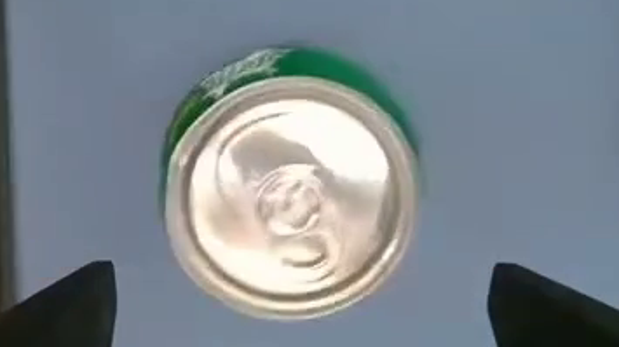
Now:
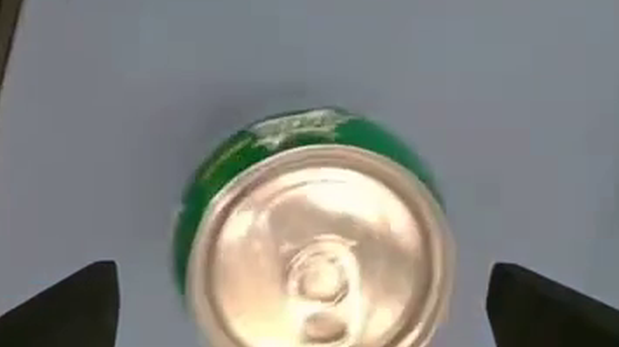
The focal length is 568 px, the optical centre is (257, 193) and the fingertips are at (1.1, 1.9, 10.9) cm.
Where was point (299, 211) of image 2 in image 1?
[257, 146]
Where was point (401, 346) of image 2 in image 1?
[382, 259]
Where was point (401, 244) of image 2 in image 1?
[363, 162]
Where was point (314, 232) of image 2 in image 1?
[277, 162]
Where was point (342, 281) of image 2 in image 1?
[312, 205]
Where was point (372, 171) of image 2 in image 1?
[318, 97]
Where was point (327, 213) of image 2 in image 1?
[284, 143]
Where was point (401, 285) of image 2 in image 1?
[370, 202]
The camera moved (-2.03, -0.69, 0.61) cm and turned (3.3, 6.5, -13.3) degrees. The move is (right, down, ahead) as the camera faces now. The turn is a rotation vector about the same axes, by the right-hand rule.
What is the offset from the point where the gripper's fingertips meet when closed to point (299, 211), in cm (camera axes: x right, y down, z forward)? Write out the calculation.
Match in image 1: (257, 146)
Lens distortion: small
Corrected for the turn = (257, 146) rotated by (-3.3, -6.5, 13.3) degrees = (200, 172)
Shift in x = 200 − 299 = -99 px
Pixels from centre = 200 − 257 = -57 px
Depth = (focal length × move right − pixels from centre × move ahead) / shift = (568 × (-2.03) − (-57) × 0.61) / (-99) = (-1153.04 − (-34.77)) / (-99) = -1118.27 / (-99) = 11.3 cm
Right of the camera = (x − centre x) × depth / focal length = (299 − 257) × 11.3 / 568 = 0.8 cm
Down from the camera = (y − centre y) × depth / focal length = (211 − 193) × 11.3 / 568 = 0.4 cm
Offset = (right, down, depth) − fingertips = (0.8, 0.4, 11.3) − (1.1, 1.9, 10.9) = (-0.3, -1.5, 0.4) cm
Would the fingertips close on that exact spot? maybe
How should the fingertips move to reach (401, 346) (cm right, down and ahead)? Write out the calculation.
Match in image 1: (382, 259)
Lens distortion: small
Corrected for the turn = (382, 259) rotated by (-3.3, -6.5, 13.3) degrees = (295, 310)
Shift in x = 295 − 401 = -106 px
Pixels from centre = 295 − 257 = 38 px
Depth = (focal length × move right − pixels from centre × move ahead) / shift = (568 × (-2.03) − 38 × 0.61) / (-106) = (-1153.04 − 23.18) / (-106) = -1176.22 / (-106) = 11.1 cm
Right of the camera = (x − centre x) × depth / focal length = (401 − 257) × 11.1 / 568 = 2.8 cm
Down from the camera = (y − centre y) × depth / focal length = (346 − 193) × 11.1 / 568 = 3.0 cm
Offset = (right, down, depth) − fingertips = (2.8, 3.0, 11.1) − (1.1, 1.9, 10.9) = (1.7, 1.1, 0.2) cm
Would the fingertips close on that exact spot? maybe
